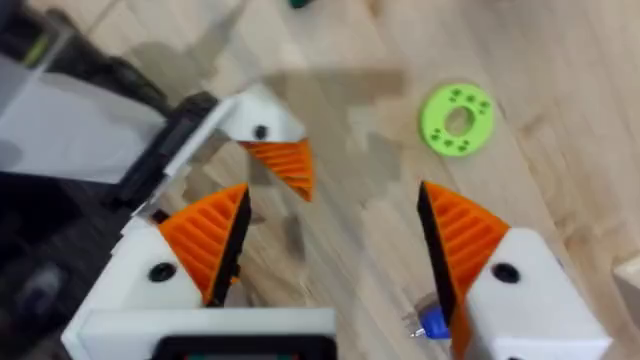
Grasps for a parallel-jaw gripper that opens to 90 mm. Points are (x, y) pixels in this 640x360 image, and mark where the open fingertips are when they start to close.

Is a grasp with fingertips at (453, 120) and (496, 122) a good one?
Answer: Yes

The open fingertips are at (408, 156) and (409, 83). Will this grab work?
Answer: No

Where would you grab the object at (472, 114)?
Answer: [[452, 118], [467, 76]]

